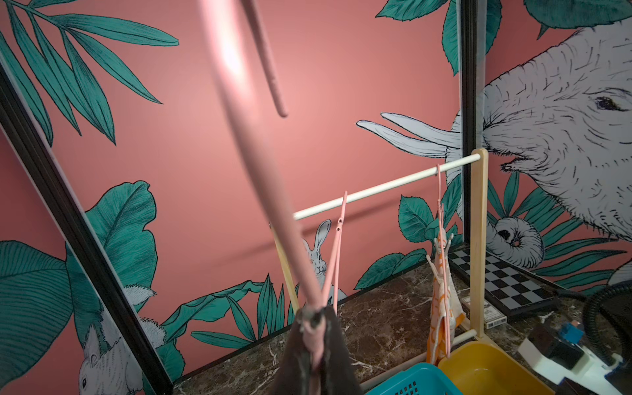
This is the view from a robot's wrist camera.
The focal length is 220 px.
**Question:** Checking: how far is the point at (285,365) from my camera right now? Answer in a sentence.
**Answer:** I'd estimate 6.4cm.

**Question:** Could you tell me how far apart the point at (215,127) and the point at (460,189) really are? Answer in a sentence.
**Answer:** I get 92.8cm.

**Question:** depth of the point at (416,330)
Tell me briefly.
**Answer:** 62.4cm or so.

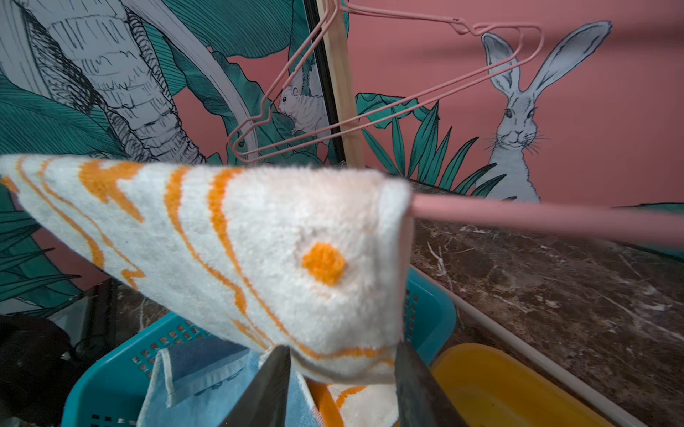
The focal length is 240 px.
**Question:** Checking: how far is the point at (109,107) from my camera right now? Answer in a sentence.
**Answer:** I'd estimate 48.8cm.

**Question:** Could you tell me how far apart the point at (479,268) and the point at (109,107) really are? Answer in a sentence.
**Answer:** I get 76.6cm.

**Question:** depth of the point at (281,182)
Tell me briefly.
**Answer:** 6.9cm or so.

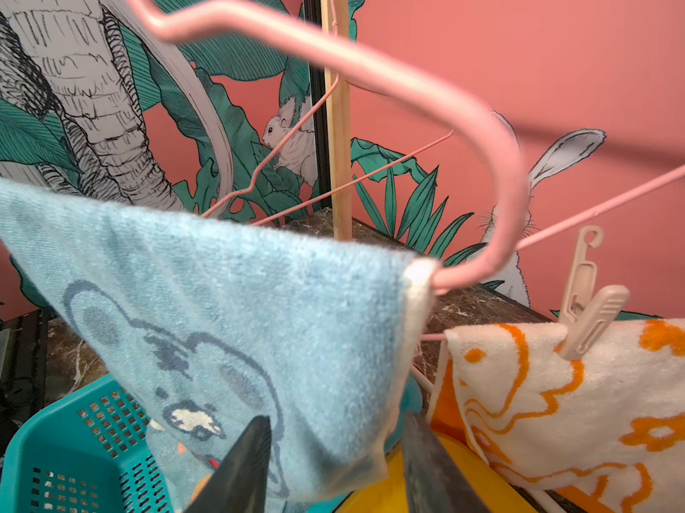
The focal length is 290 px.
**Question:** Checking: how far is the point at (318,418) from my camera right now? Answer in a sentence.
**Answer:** I'd estimate 8.9cm.

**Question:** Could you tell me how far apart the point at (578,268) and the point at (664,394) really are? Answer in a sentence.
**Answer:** I get 11.5cm.

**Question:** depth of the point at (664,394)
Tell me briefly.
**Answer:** 20.5cm or so.

